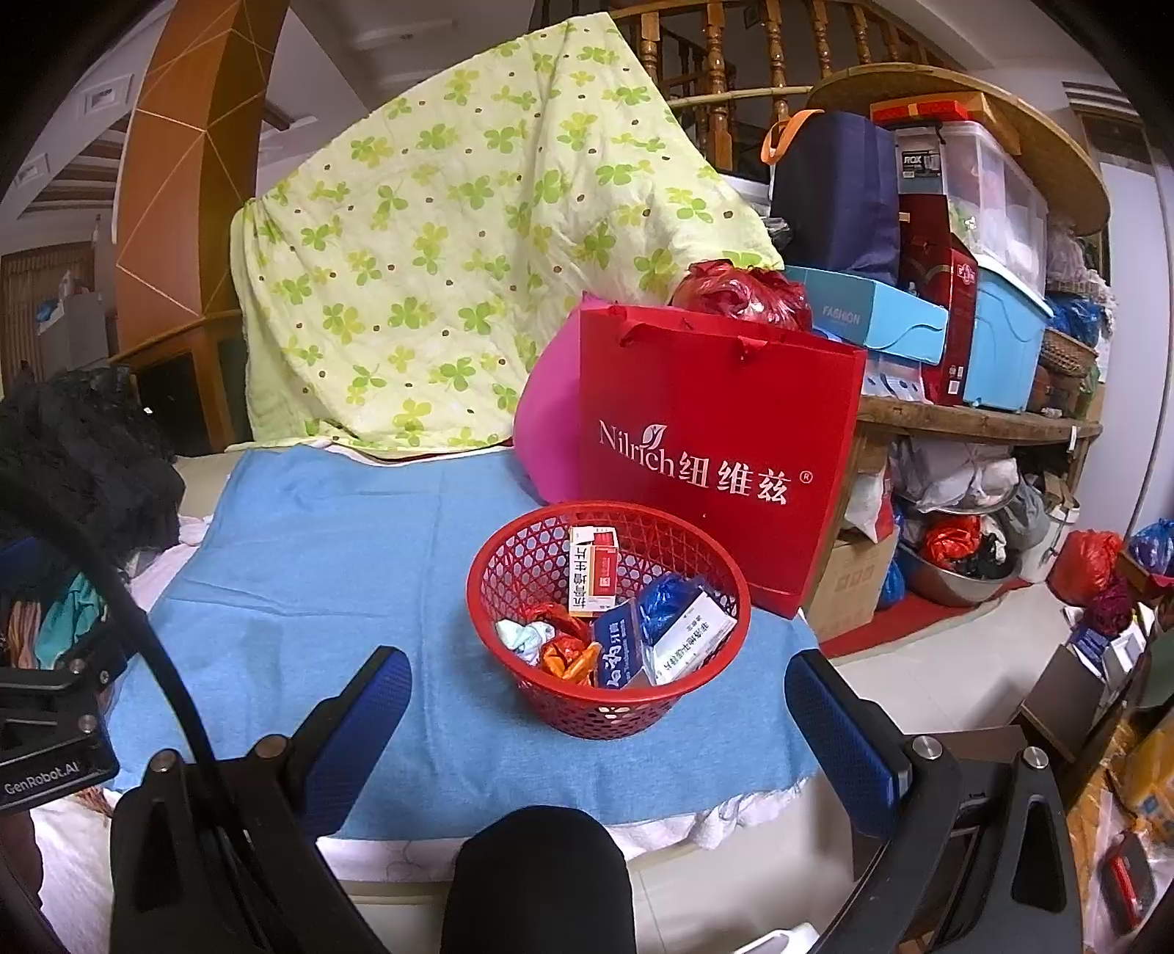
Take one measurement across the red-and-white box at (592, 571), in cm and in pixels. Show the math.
Real span ≈ 4.9 cm
Opposite edges: (568, 571), (617, 571)
Span in pixels = 617 - 568 = 49 px
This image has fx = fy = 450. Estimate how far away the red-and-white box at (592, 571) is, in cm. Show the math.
Depth = focal length * real span / span in pixels = 450 * 4.9 / 49 = 45.0 cm
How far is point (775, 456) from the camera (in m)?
0.436
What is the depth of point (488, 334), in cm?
114.2
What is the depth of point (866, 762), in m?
0.064
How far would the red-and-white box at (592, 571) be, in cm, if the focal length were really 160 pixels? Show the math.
Depth = focal length * real span / span in pixels = 160 * 4.9 / 49 = 16.0 cm
